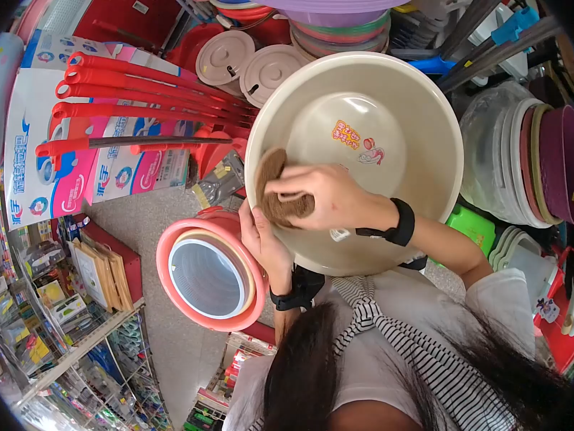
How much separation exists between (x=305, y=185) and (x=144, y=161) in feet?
2.028

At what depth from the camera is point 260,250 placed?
296mm

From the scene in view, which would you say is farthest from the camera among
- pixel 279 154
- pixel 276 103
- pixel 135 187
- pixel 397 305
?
pixel 135 187

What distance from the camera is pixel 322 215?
25.7 centimetres

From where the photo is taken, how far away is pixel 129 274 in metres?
1.009

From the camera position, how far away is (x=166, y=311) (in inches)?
46.33

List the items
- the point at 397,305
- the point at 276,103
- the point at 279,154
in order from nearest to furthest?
the point at 397,305, the point at 276,103, the point at 279,154

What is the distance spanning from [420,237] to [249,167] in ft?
0.766

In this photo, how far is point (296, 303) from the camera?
32.1cm

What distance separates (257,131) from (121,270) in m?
1.154

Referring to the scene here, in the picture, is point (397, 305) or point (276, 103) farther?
point (276, 103)

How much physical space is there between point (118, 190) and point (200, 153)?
0.380 meters

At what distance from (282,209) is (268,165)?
0.061 m

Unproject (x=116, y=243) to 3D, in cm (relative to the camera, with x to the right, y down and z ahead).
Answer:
(-111.5, 19.1, 110.8)

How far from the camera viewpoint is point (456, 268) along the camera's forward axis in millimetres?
242

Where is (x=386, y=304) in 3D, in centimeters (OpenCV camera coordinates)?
(12.1, 10.8, 23.2)

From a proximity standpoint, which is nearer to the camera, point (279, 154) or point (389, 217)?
point (389, 217)

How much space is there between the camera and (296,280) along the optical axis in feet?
1.187

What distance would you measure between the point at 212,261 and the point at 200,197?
323 millimetres

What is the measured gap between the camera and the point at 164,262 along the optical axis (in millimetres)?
555

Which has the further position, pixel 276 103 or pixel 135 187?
pixel 135 187

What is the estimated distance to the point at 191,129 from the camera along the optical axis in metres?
0.810

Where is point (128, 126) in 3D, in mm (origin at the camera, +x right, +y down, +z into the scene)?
(-439, -246, 454)
